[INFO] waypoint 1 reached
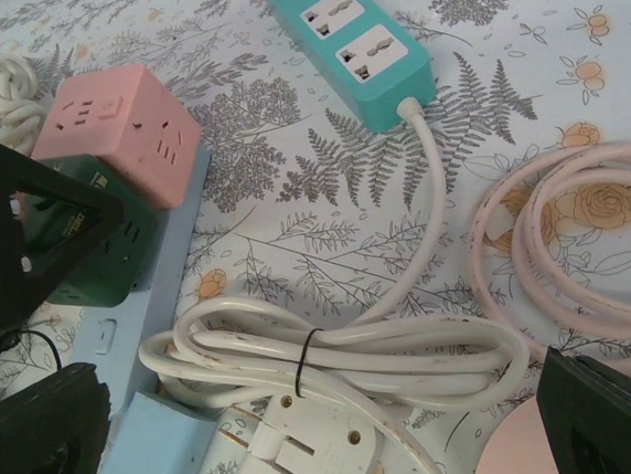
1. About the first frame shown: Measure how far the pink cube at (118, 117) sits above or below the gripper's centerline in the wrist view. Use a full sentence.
Relative to where the jaws point in the wrist view, the pink cube at (118, 117) is 1.6 cm up.
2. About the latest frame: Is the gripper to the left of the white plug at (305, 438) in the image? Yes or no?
No
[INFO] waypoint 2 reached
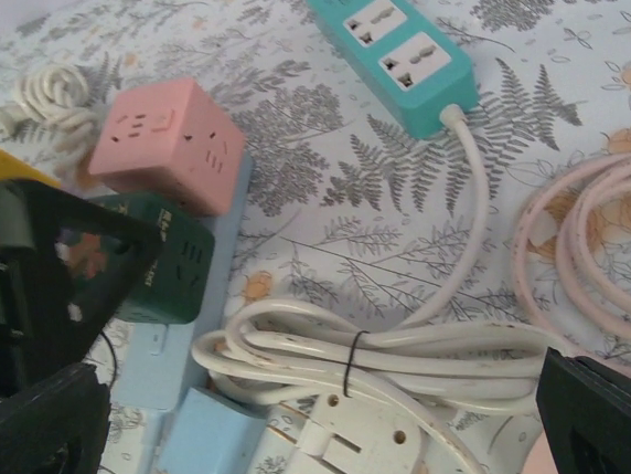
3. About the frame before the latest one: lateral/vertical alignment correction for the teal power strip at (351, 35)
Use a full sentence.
The alignment correction needed for the teal power strip at (351, 35) in the tool frame is 0.9 cm right and 5.0 cm up.
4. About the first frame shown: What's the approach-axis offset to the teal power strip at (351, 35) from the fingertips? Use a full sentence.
Looking down the gripper's axis, the fingertips are behind the teal power strip at (351, 35) by 24.1 cm.
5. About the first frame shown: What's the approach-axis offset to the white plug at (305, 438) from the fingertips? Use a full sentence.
The forward offset of the white plug at (305, 438) from the gripper's fingertips along the gripper's axis is 7.7 cm.
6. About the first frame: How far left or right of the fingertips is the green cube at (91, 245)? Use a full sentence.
Seen from the wrist camera, the green cube at (91, 245) is offset from the fingertips by 10.7 cm left.
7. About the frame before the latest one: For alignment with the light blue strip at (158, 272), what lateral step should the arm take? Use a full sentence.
The left/right displacement of the light blue strip at (158, 272) relative to the tool tip is 10.2 cm left.
